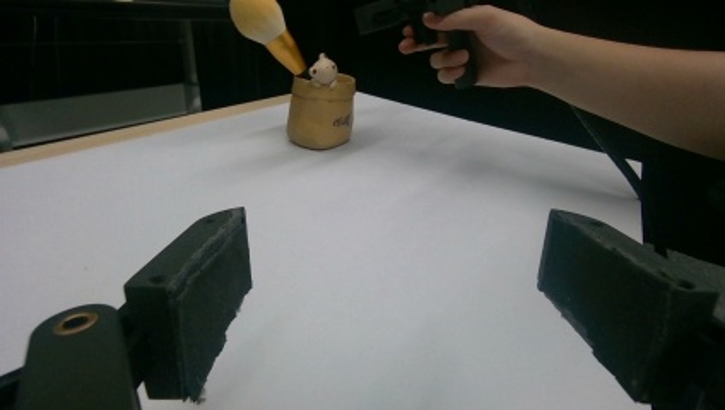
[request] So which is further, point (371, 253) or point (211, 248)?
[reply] point (371, 253)
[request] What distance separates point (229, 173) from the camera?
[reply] Somewhere near 37.1 cm.
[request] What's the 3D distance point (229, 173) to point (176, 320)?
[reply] It comes to 32.7 cm.
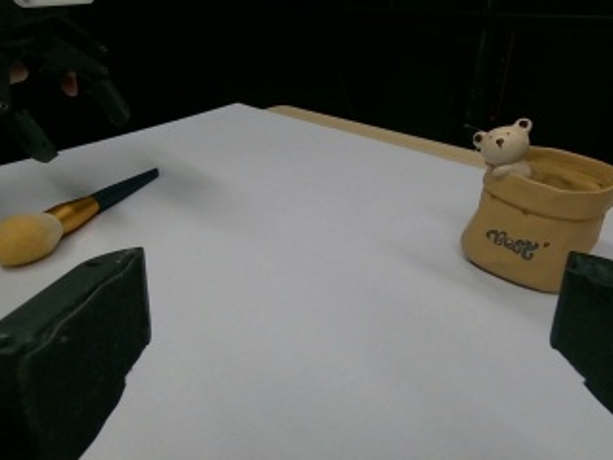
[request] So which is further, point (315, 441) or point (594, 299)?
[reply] point (315, 441)
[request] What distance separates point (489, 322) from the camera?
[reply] Somewhere near 25.5 cm.
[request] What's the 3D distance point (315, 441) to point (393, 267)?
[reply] It comes to 14.7 cm.
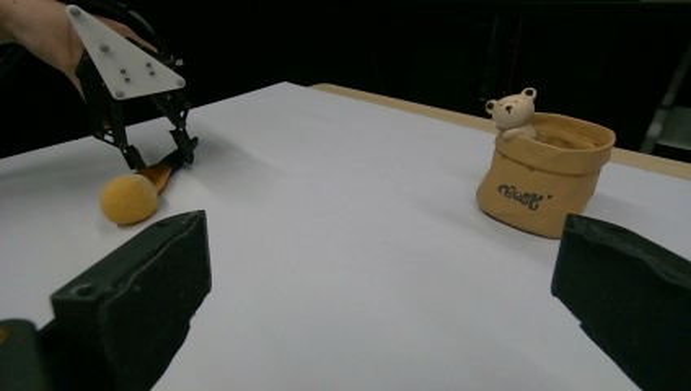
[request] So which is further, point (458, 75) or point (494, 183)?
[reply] point (458, 75)
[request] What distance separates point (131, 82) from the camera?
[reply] Somewhere near 31.6 cm.
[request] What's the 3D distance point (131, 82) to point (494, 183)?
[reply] It comes to 32.7 cm.
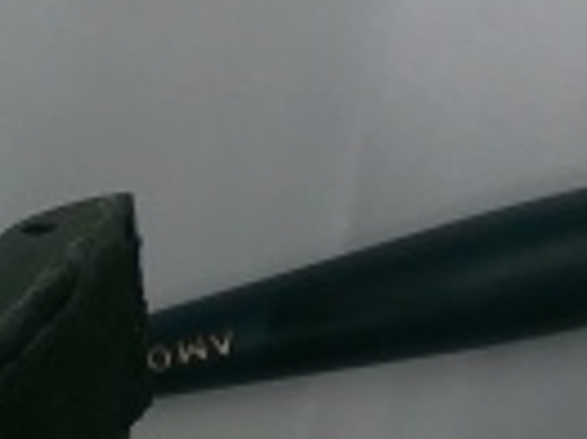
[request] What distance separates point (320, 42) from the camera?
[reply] Somewhere near 13.8 cm.
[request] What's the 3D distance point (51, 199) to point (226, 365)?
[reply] It comes to 3.8 cm.
